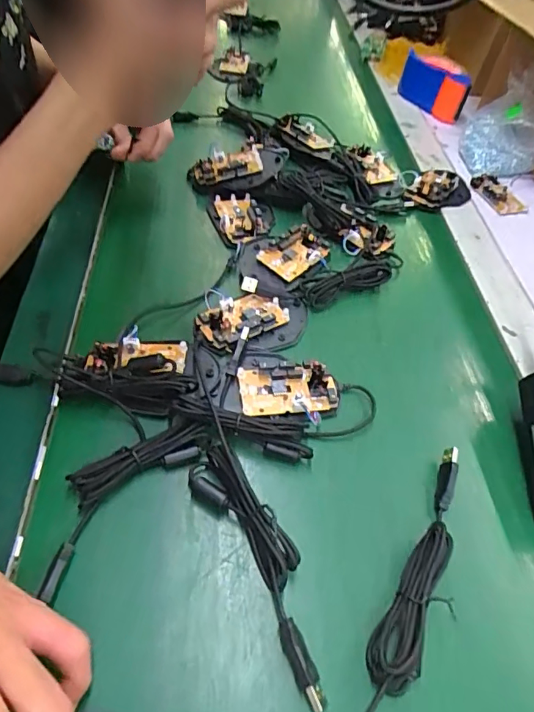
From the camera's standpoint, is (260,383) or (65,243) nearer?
(260,383)

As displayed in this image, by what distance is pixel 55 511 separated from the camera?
332 millimetres

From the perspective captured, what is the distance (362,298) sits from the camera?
50.7cm

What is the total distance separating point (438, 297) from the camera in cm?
51.9

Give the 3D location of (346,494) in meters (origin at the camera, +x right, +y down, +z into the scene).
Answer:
(0.058, 0.102, 0.357)

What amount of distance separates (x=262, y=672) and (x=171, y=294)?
1.215 ft

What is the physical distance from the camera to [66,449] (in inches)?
14.43

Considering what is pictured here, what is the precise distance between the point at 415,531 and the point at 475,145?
605 millimetres

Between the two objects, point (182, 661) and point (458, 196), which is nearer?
point (182, 661)

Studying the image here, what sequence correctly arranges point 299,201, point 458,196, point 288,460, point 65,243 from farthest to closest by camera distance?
point 458,196 → point 299,201 → point 65,243 → point 288,460

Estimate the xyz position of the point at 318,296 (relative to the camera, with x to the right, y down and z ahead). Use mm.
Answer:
(52, -60, 492)

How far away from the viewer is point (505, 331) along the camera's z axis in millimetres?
485

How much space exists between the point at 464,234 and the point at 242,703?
1.786 ft

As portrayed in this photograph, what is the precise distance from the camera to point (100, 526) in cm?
32.6

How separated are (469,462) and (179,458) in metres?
0.223

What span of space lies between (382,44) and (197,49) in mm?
744

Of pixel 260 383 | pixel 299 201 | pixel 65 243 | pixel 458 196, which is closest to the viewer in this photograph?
pixel 260 383

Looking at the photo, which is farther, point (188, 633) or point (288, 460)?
point (288, 460)

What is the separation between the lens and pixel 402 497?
36.2 cm

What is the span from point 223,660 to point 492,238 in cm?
54.6

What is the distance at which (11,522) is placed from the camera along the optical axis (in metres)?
0.324

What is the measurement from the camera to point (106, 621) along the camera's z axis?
285 mm

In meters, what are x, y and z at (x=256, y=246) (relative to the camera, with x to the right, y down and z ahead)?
(-0.012, -0.119, 0.529)
